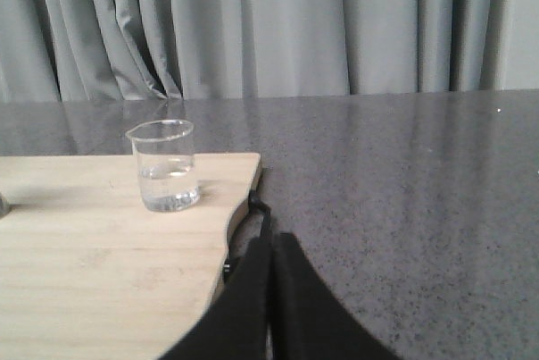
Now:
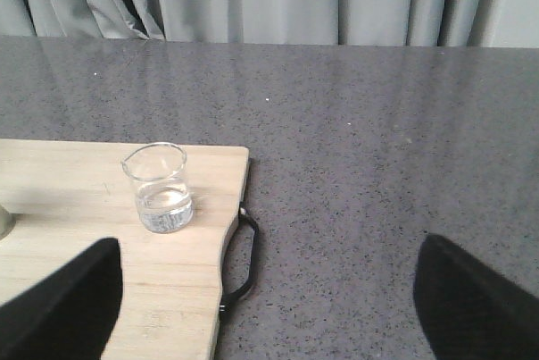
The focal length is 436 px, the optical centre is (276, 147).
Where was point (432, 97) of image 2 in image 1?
[449, 122]
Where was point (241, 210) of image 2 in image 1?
[251, 198]
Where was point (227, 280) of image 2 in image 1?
[235, 252]
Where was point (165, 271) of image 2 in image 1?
[165, 238]
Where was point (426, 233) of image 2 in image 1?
[458, 214]
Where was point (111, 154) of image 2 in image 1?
[119, 162]
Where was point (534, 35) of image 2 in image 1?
out of view
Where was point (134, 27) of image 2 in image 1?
[153, 87]
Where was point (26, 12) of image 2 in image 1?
[54, 81]
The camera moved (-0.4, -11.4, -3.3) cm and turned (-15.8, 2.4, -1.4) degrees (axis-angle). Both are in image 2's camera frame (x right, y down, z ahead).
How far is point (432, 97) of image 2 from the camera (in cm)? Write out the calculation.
Match in image 1: (449, 122)
Lens distortion: small
With the camera's turn undone = (449, 122) rotated by (15.8, -2.4, 1.4) degrees = (439, 2)
Disparity in y = 2 - 97 = -95 px
Pixels from centre = 2 - 147 = -145 px
Depth = (focal length · move down - pixels from centre · move ahead) / disparity = (436 · (-11.4) - (-145) · (-3.3)) / (-95) = (-4970.4 - 478.5) / (-95) = -5448.9 / (-95) = 57.4 cm
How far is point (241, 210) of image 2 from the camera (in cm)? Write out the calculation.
Match in image 1: (251, 198)
Lens distortion: small
With the camera's turn undone = (251, 198) rotated by (15.8, -2.4, 1.4) degrees = (233, 76)
Disparity in y = 76 - 210 = -134 px
Pixels from centre = 76 - 147 = -71 px
Depth = (focal length · move down - pixels from centre · move ahead) / disparity = (436 · (-11.4) - (-71) · (-3.3)) / (-134) = (-4970.4 - 234.3) / (-134) = -5204.7 / (-134) = 38.8 cm
